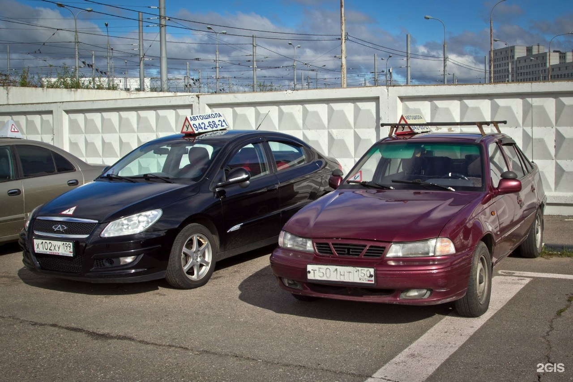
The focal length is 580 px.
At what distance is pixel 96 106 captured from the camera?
13.6m

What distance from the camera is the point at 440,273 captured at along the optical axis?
4.24 m

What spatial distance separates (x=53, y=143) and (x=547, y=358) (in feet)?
43.0

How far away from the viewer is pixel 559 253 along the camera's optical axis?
7141 millimetres

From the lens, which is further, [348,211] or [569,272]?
[569,272]

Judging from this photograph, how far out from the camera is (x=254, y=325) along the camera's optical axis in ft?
15.4

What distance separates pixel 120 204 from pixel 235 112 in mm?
6798

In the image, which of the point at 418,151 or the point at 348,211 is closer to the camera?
the point at 348,211

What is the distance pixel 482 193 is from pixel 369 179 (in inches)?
45.5

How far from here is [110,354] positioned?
13.4 feet

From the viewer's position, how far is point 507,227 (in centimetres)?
548

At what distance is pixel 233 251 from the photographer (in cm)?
643

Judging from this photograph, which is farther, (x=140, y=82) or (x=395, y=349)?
(x=140, y=82)

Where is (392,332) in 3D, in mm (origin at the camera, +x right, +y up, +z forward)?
(809, -1081, 4457)

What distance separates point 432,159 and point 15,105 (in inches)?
499

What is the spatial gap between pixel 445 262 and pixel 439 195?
1.01 m

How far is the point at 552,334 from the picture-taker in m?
4.28

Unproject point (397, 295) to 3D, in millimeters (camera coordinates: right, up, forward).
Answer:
(833, -781, 4367)

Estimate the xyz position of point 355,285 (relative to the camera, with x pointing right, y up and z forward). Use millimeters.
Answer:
(521, -708, 4391)

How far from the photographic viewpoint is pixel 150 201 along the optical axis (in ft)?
18.7

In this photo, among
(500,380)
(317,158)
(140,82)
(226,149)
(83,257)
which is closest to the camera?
(500,380)

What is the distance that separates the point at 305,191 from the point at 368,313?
2725 millimetres

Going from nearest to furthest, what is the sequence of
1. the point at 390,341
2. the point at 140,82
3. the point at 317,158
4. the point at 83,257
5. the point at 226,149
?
the point at 390,341 → the point at 83,257 → the point at 226,149 → the point at 317,158 → the point at 140,82
